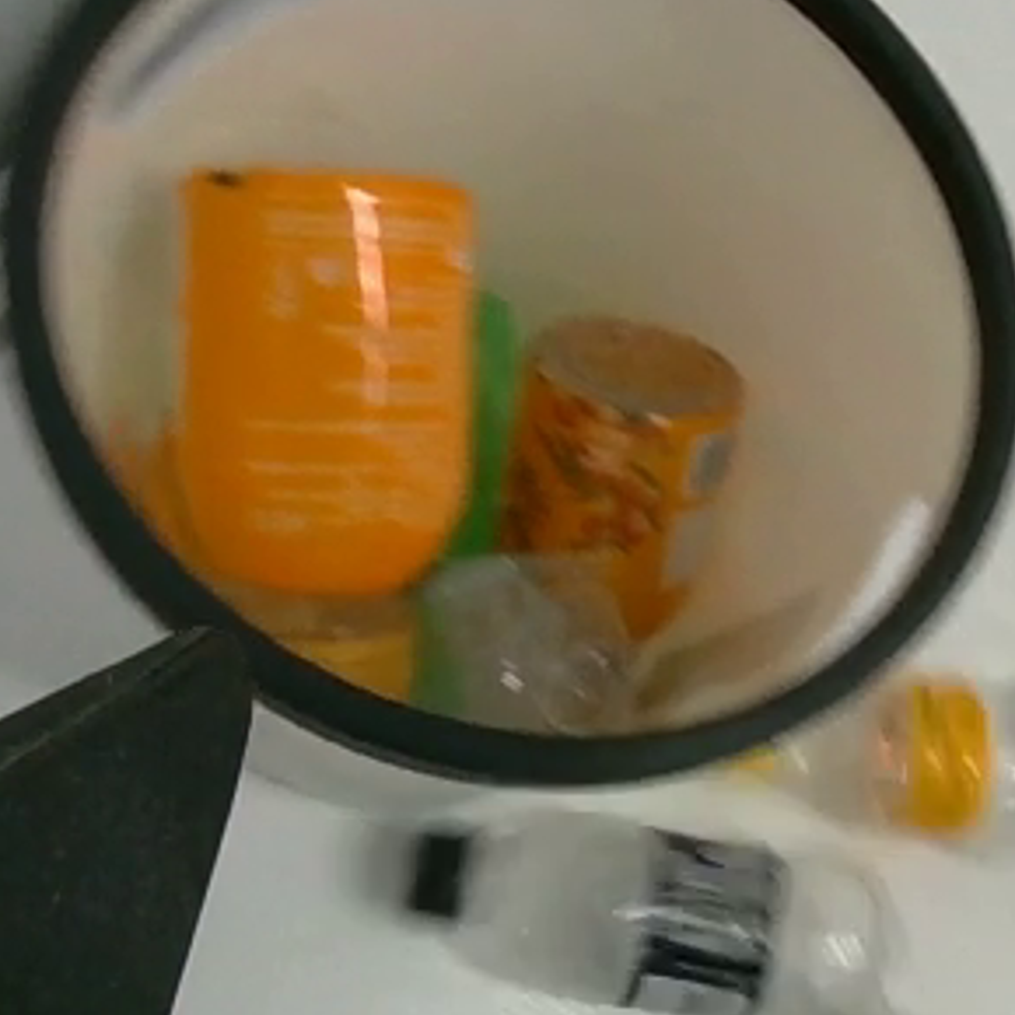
Q1. Swinging the camera right or left: which one points it more away from the tall orange bottle at (313, 369)?
A1. Right

Q2. If the wrist turned the camera away from the bin at (978, 246), would it be turning right or left?
A2. Left

Q3. If you moved straight from the lens to each object at the same pace, which trip, to the tall orange bottle at (313, 369) or the shorter orange-topped bottle at (939, 754), would be quicker?
A3. The tall orange bottle

Q4. To crop the tall orange bottle at (313, 369) out of this picture while leaving the shorter orange-topped bottle at (939, 754) in, which edge, left or right, should the crop come from?
A4. Left

Q5. After turning this image 90 degrees to the right, is the bin at (978, 246) in the bottom or top half?
A5. Bottom

